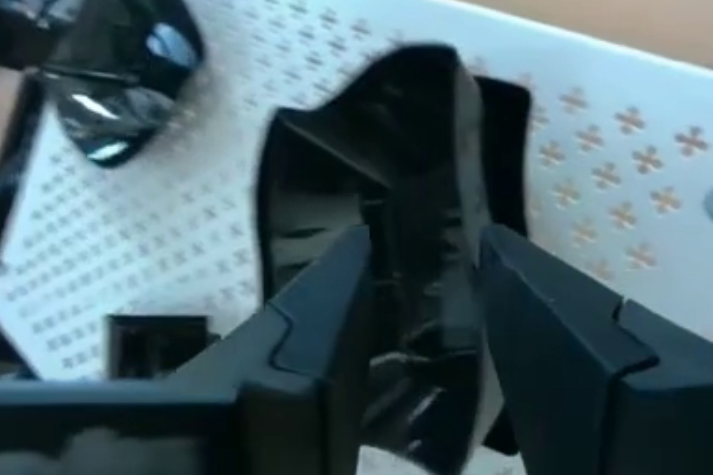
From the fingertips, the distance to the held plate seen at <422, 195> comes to 4 cm.
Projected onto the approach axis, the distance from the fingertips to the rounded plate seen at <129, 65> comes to 15 cm.
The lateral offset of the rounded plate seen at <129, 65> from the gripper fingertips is 11 cm to the left.
